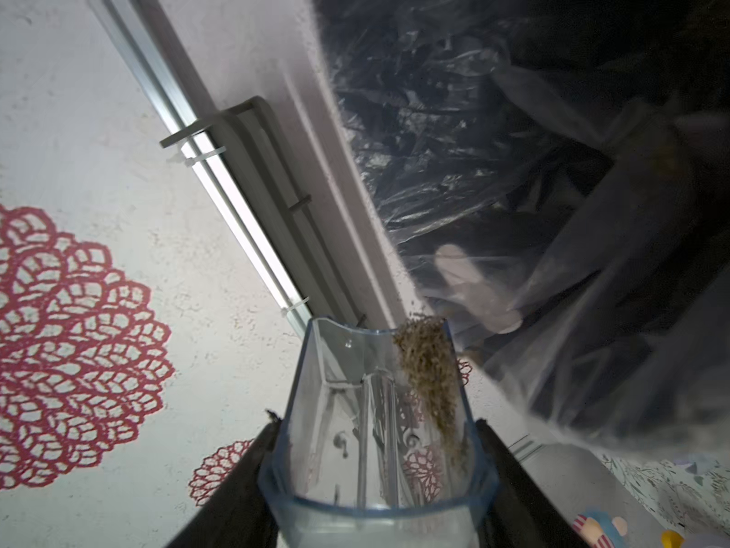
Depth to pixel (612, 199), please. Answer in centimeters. 13.8 cm
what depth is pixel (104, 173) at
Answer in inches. 12.9 in
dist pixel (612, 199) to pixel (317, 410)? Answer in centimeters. 15.8 cm
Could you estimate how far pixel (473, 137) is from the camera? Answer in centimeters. 22.4 cm
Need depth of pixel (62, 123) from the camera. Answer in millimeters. 303 mm
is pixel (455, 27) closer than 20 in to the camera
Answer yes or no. yes
